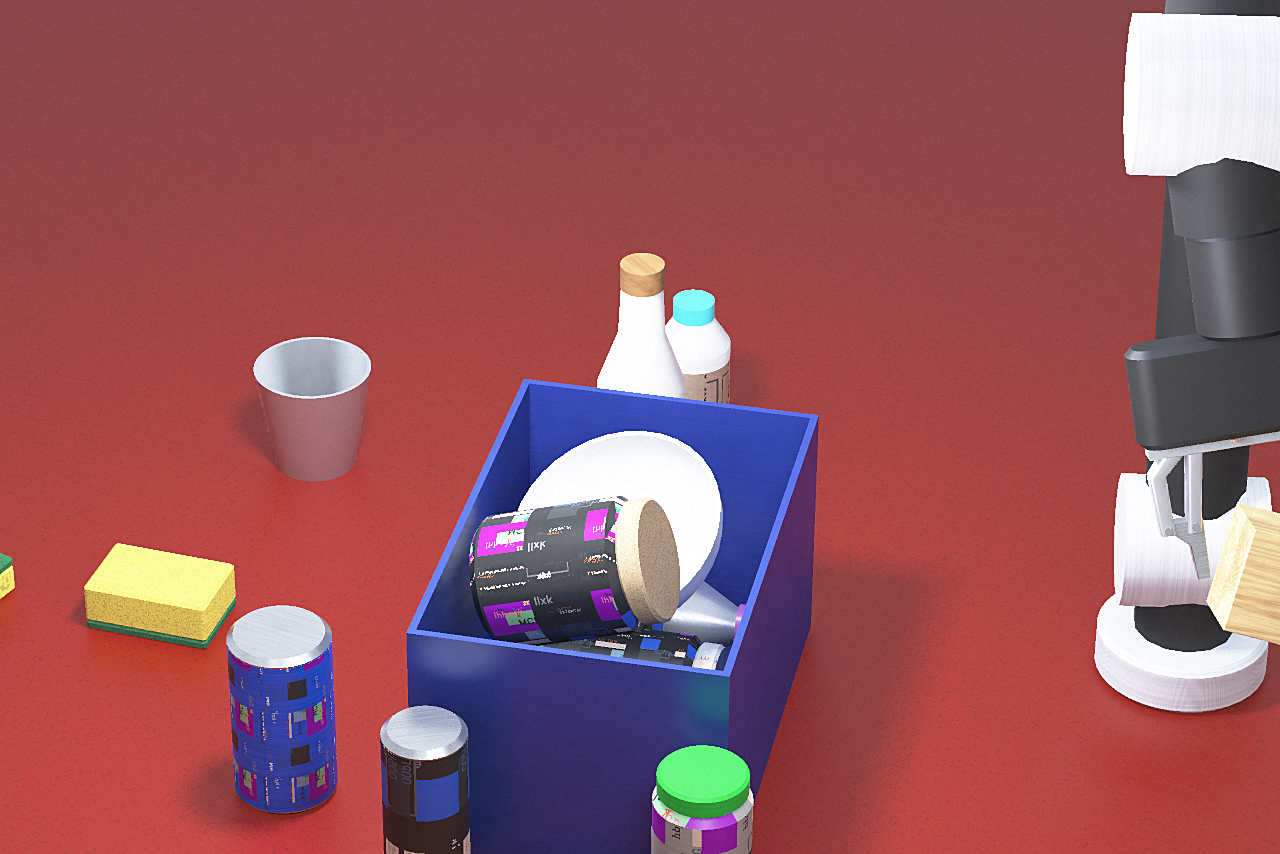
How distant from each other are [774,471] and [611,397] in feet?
0.391

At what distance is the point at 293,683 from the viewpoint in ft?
8.263

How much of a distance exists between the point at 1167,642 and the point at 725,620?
29.2 centimetres

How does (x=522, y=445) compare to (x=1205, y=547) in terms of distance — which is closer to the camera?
(x=1205, y=547)

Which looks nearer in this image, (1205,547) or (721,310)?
(1205,547)

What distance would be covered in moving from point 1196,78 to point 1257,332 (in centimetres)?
14.4

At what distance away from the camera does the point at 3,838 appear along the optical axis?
255.4 cm

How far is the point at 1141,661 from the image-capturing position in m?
2.667

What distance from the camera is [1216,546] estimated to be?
8.608 feet

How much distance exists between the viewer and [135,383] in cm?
301.3

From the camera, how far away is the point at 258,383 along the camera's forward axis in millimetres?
2871

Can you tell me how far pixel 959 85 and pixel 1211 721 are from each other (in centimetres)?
90.4

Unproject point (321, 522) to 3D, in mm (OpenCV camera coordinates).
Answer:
(-225, 67, 2858)

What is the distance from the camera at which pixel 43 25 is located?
3.505 meters

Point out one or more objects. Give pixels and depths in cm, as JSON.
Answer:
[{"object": "cup", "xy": [313, 404], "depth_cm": 285.4}, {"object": "jar", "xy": [575, 571], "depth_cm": 248.3}]

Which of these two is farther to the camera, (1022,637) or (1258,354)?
(1022,637)

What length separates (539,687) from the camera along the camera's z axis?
245.3cm

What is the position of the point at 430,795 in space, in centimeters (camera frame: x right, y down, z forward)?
(-12.6, 22.1, 242.7)
